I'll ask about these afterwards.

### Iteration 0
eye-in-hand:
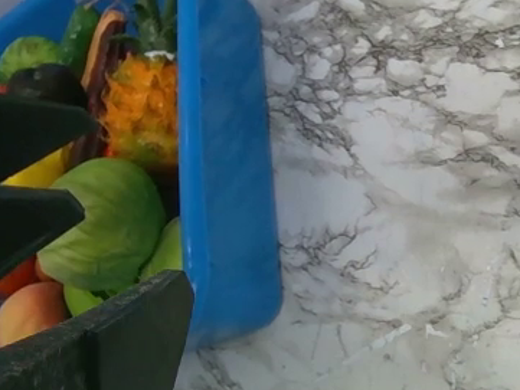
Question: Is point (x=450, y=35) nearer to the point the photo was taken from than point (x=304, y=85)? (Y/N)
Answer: Y

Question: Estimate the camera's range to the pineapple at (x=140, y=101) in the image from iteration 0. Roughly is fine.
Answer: around 513 millimeters


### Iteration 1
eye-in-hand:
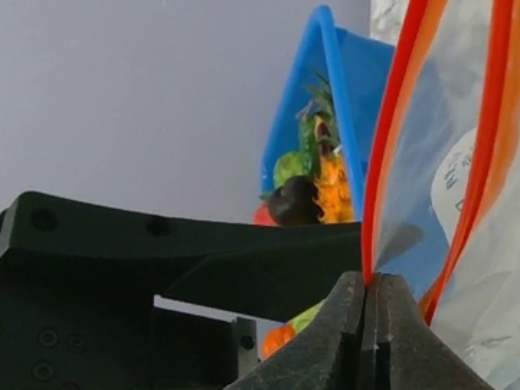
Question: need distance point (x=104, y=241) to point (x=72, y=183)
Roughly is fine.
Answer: around 624 millimeters

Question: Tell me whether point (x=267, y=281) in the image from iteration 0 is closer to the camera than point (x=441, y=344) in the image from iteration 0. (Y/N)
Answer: N

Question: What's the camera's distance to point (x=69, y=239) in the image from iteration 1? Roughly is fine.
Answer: around 199 millimeters

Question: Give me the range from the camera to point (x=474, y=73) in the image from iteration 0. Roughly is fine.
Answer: around 459 millimeters

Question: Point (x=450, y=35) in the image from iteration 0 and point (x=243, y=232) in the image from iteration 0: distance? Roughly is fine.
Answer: around 226 millimeters

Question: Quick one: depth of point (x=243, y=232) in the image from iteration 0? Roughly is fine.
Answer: around 487 millimeters

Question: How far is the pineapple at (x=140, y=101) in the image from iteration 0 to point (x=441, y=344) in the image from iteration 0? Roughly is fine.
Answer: around 292 millimeters

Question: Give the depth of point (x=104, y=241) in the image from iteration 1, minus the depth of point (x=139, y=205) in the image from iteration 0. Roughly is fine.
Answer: -279 millimeters

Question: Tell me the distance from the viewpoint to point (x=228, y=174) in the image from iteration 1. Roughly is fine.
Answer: around 834 millimeters

